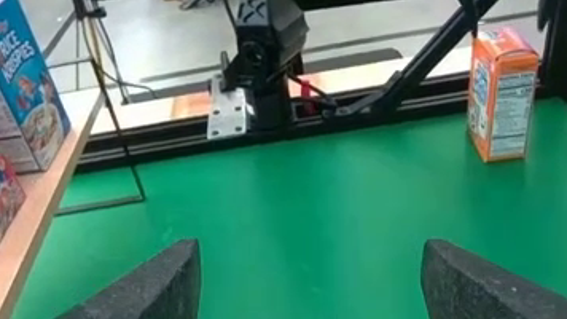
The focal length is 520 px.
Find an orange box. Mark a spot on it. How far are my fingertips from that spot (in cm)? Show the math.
Where the fingertips would meet: at (313, 260), depth ~ 11.0 cm
Orange box: at (507, 61), depth ~ 48.6 cm
Ahead = object depth - fingertip depth = 48.6 - 11.0 = 37.6 cm
Right of the fingertips ~ 21.9 cm
Down from the fingertips ~ -12.2 cm
Distance = sqrt(ahead**2 + right**2 + down**2) = sqrt(37.6**2 + 21.9**2 + (-12.2)**2) = 45.2 cm
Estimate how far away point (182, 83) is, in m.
2.68
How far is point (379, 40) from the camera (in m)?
2.77
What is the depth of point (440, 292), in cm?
9.6
